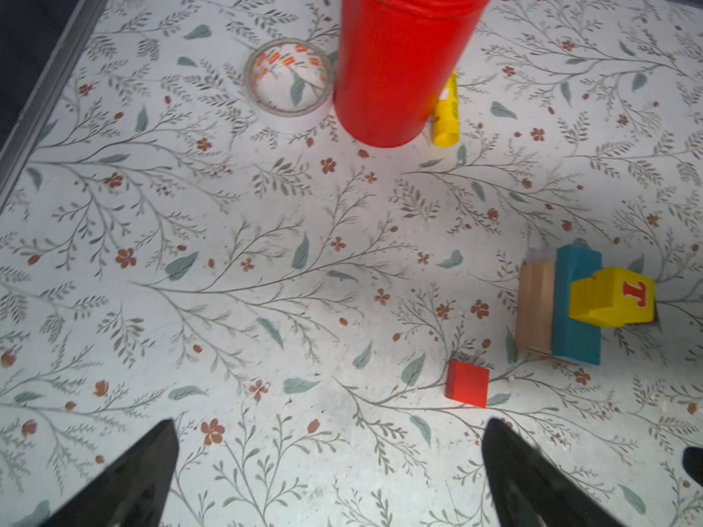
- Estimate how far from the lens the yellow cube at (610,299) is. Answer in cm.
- Approx. 22.9cm
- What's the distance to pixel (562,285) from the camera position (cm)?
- Approx. 27.3cm
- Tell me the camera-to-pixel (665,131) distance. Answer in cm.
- Approx. 37.9cm
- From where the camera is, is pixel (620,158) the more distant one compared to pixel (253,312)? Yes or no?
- Yes
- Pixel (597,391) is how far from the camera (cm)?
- Approx. 29.7cm
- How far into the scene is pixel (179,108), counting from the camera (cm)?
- Approx. 31.0cm
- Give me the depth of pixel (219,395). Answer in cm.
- Approx. 25.3cm
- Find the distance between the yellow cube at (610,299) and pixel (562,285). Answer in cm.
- Approx. 4.5cm
